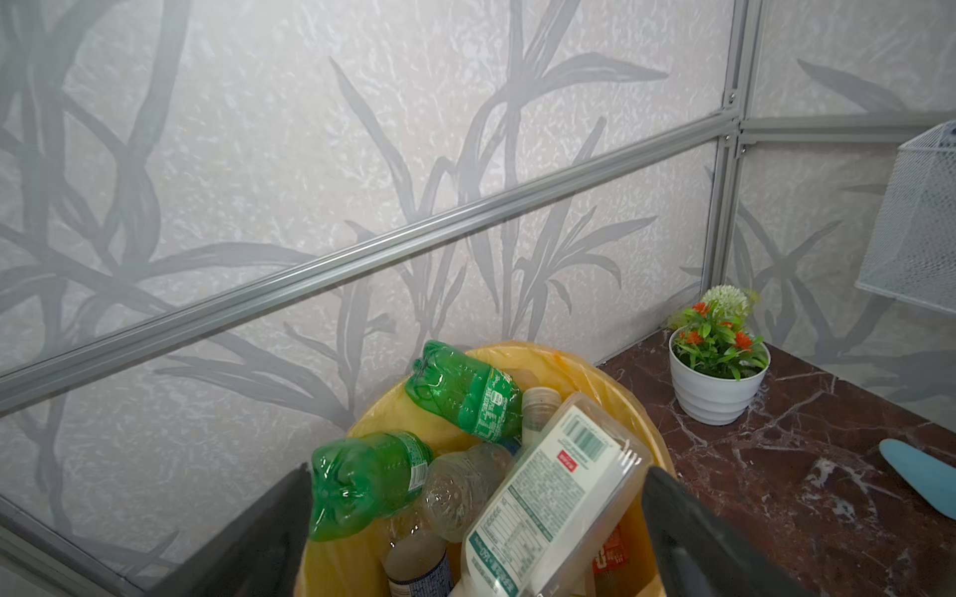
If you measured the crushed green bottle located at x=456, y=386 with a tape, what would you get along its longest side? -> It measures roughly 119mm.
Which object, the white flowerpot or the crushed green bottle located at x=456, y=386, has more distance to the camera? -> The white flowerpot is farther.
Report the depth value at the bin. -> Looks like 260mm.
